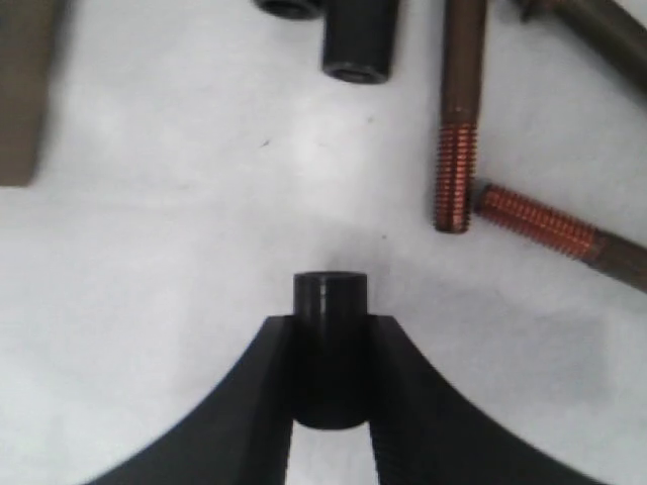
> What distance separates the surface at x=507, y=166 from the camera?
Maybe 5.2 inches.
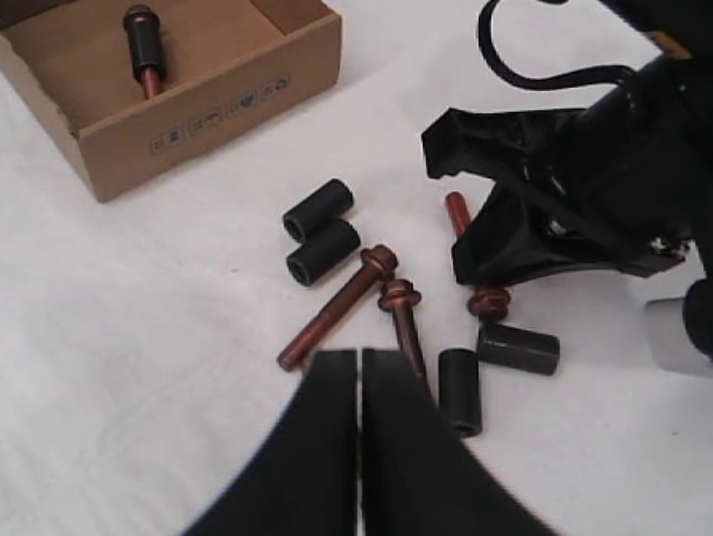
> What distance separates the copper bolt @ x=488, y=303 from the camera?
Maybe 14.1 inches.
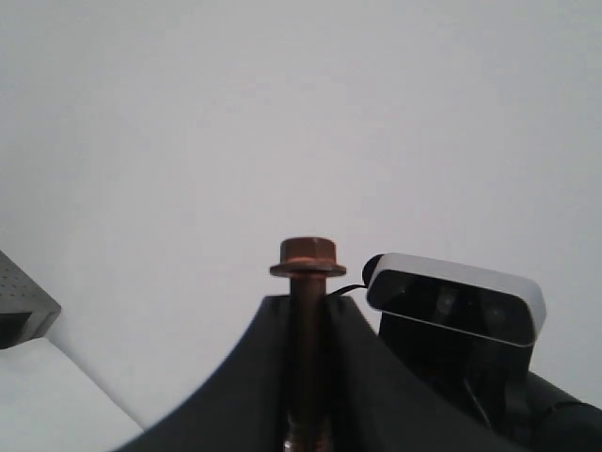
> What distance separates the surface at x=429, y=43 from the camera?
Maybe 27.1 inches.
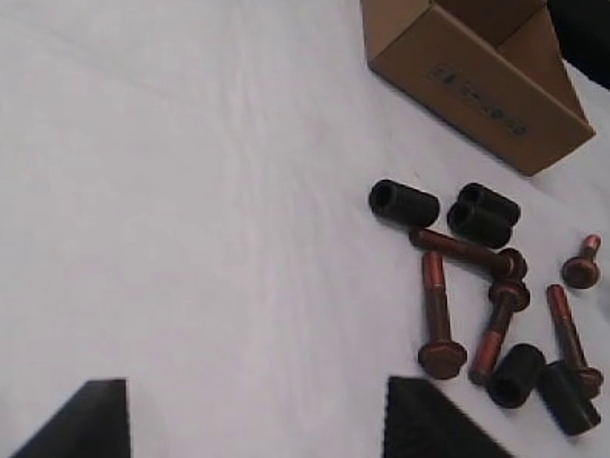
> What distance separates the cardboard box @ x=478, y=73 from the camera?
Maybe 18.0 inches.
